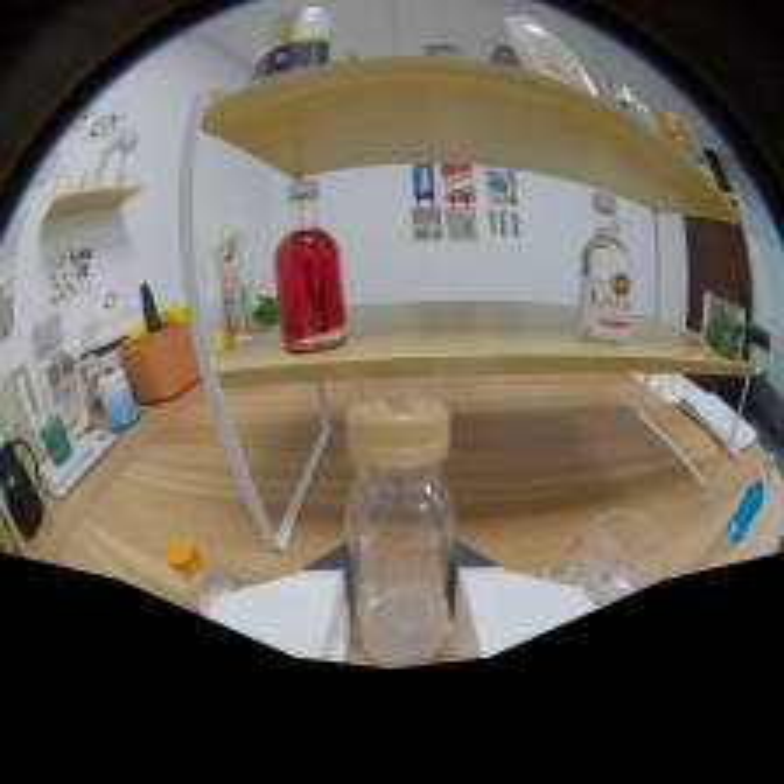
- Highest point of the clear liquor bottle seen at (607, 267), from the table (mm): 250
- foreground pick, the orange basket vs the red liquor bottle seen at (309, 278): red liquor bottle
